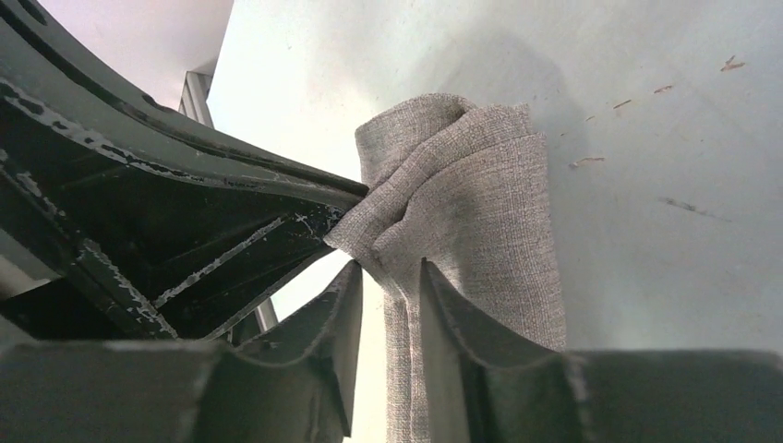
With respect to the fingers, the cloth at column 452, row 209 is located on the right.
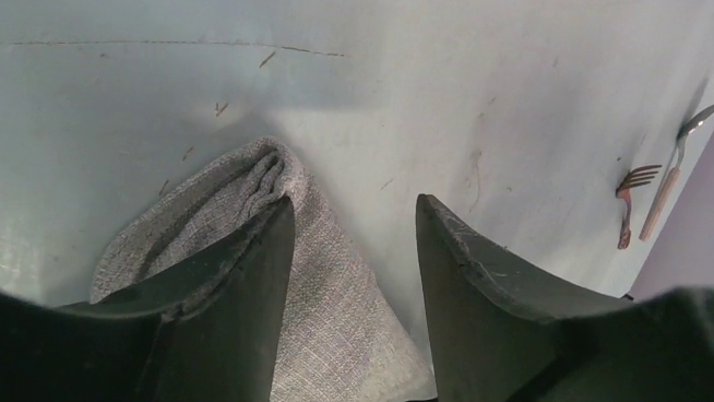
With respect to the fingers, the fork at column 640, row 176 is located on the right.
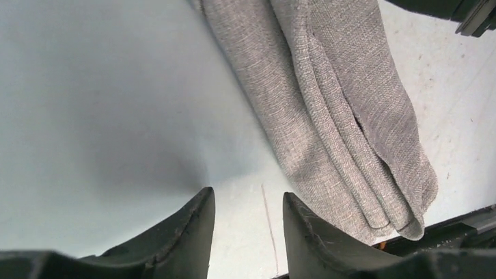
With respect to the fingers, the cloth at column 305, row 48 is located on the right.
